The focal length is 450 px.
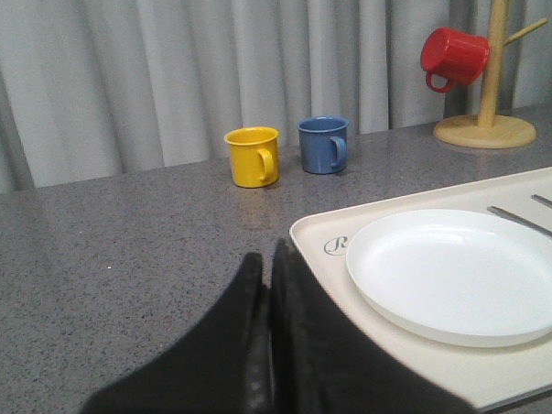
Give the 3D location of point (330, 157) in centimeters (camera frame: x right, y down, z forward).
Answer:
(7.7, -7.1, 63.6)

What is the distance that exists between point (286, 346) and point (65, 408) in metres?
0.293

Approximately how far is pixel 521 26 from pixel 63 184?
828mm

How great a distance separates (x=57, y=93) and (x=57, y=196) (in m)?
0.151

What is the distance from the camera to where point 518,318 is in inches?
13.62

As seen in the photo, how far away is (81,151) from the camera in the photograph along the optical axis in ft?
2.295

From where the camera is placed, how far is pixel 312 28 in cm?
70.7

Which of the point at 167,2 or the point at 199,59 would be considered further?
the point at 199,59

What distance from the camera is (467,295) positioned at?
0.376 metres

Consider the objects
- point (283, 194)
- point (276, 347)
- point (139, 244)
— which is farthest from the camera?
point (283, 194)

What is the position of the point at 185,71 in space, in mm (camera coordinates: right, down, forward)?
(-141, -210, 688)

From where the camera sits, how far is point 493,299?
367 millimetres

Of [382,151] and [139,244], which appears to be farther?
[382,151]

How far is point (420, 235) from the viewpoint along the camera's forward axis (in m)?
0.462

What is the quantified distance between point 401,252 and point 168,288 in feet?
0.743

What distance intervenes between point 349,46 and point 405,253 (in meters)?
0.440

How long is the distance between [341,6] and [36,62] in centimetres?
47.0

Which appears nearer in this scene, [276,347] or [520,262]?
[276,347]

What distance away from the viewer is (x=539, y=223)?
470 mm

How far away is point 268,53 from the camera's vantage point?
2.334ft

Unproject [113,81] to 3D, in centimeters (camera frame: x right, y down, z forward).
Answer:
(-25.1, -19.4, 68.5)

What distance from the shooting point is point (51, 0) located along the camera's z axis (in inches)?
23.69

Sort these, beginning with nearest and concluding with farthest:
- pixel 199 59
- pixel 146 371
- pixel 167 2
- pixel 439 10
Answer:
pixel 146 371 → pixel 167 2 → pixel 199 59 → pixel 439 10
